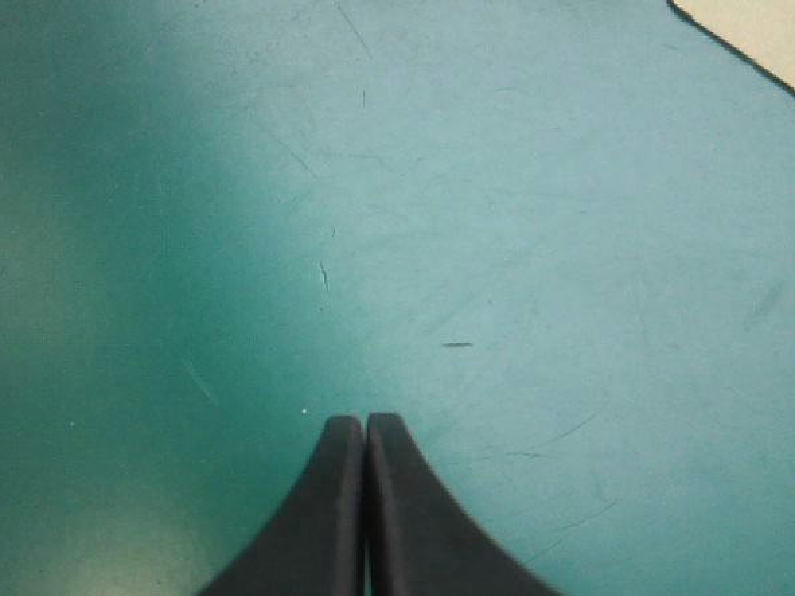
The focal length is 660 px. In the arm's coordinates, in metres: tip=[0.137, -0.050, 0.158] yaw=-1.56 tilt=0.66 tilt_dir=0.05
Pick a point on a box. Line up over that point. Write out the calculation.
Box: pixel (748, 26)
Spot straight below the gripper: (373, 475)
Error right in the picture: about 0.140 m
Error up in the picture: about 0.153 m
Picture right, in the arm's axes = (cos(yaw), sin(yaw)) = (cos(-1.56), sin(-1.56)) = (0.011, -1.000)
Picture up, in the arm's axes = (-sin(yaw), cos(yaw)) = (1.000, 0.011)
Move = error right * picture right + error up * picture up = 0.140 * (0.011, -1.000) + 0.153 * (1.000, 0.011) = (0.155, -0.138) m
New position = tip + move = (0.137, -0.050) + (0.155, -0.138) = (0.292, -0.188) m
Length of the move = sqrt(0.155^2 + (-0.138)^2) = 0.208 m
Lined up to begin with (within 0.02 m)? 0.208 >= 0.02, so no
